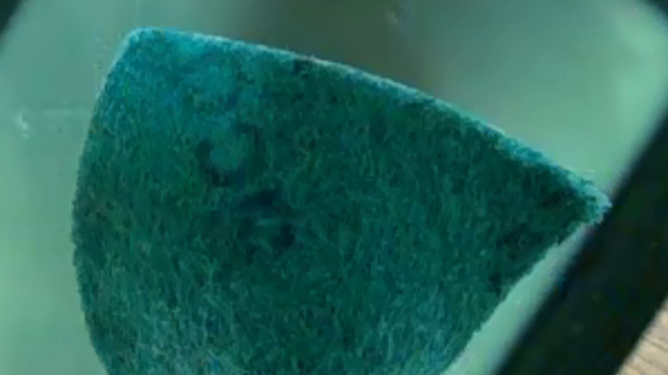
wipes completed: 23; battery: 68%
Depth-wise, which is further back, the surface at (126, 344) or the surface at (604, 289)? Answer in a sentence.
The surface at (604, 289) is farther.
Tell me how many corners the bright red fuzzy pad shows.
The fuzzy pad in view is teal, not bright red, and two of its corners are plainly visible.
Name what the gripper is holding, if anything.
no grip on anything visible
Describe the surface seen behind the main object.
smooth, pale green surface
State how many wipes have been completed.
23 wipes
